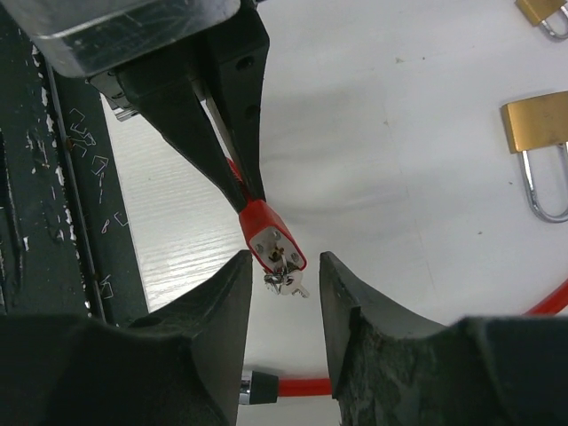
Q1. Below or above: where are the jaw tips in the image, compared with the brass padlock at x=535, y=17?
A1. below

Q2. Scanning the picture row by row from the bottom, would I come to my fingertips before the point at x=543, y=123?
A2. yes

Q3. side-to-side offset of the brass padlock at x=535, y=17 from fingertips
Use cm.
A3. 23.2 centimetres right

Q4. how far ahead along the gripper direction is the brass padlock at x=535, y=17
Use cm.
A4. 26.9 centimetres

